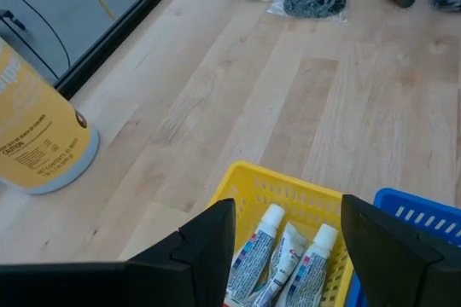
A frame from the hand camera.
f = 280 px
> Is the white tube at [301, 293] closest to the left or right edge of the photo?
right
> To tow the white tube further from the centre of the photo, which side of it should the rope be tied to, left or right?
right
